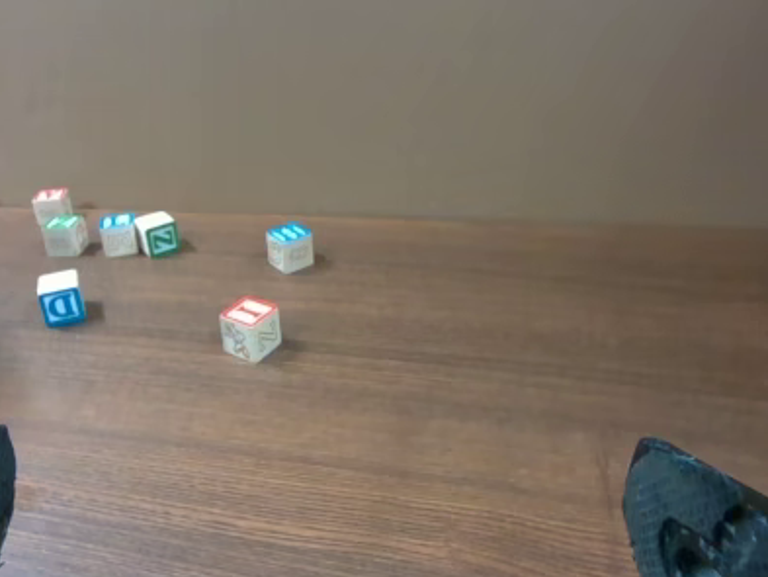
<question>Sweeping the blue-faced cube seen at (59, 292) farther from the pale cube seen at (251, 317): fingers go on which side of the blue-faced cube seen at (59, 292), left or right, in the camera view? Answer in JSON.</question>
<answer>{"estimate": "right"}</answer>
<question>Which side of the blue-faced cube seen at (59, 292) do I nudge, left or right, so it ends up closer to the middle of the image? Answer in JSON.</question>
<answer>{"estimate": "left"}</answer>
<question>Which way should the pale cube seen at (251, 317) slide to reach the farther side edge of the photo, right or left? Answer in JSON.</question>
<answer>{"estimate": "right"}</answer>
